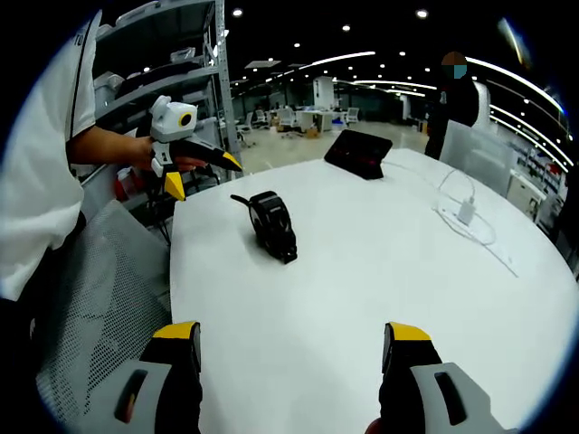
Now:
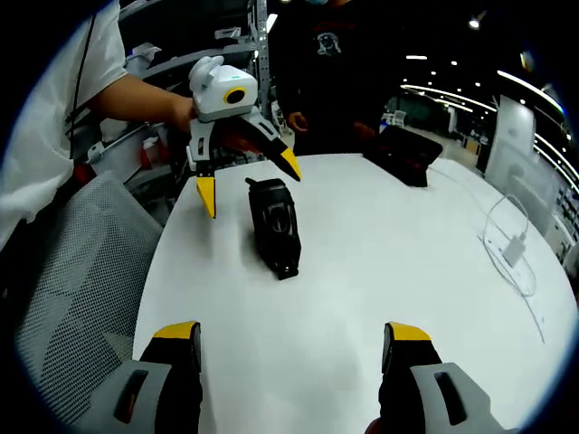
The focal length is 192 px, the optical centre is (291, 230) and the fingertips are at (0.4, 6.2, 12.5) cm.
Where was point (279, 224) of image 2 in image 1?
[280, 222]
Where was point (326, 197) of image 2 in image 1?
[301, 200]
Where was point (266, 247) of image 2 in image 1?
[272, 240]
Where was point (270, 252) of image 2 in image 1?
[276, 244]
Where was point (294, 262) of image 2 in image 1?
[293, 249]
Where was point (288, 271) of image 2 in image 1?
[290, 255]
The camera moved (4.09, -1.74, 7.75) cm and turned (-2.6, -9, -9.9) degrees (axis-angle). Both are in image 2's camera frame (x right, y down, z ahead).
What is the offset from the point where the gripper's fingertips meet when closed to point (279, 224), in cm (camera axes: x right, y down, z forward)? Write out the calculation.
Match in image 1: (280, 222)
Lens distortion: small
Corrected for the turn = (280, 222) rotated by (2.6, 9, 9.9) degrees = (312, 214)
Parallax in x = 312 − 279 = 33 px
Pixels from centre = 312 − 291 = 21 px
Depth = (focal length × move right − pixels from centre × move ahead) / parallax = (192 × 4.09 − 21 × 7.75) / 33 = (785.28 − 162.75) / 33 = 622.53 / 33 = 18.9 cm
Right of the camera = (x − centre x) × depth / focal length = (279 − 291) × 18.9 / 192 = -1.2 cm
Down from the camera = (y − centre y) × depth / focal length = (224 − 230) × 18.9 / 192 = -0.6 cm
Offset = (right, down, depth) − fingertips = (-1.2, -0.6, 18.9) − (0.4, 6.2, 12.5) = (-1.6, -6.8, 6.4) cm
Would the fingertips close on that exact spot? no
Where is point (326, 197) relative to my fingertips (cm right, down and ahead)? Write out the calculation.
Match in image 1: (301, 200)
Lens distortion: small
Corrected for the turn = (301, 200) rotated by (2.6, 9, 9.9) degrees = (338, 195)
Parallax in x = 338 − 326 = 12 px
Pixels from centre = 338 − 291 = 47 px
Depth = (focal length × move right − pixels from centre × move ahead) / parallax = (192 × 4.09 − 47 × 7.75) / 12 = (785.28 − 364.25) / 12 = 421.03 / 12 = 35.1 cm
Right of the camera ≈ 6.4 cm
Down from the camera ≈ -6.2 cm
Offset = (right, down, depth) − fingertips = (6.4, -6.2, 35.1) − (0.4, 6.2, 12.5) = (6.0, -12.4, 22.6) cm
Would the fingertips close on that exact spot? no
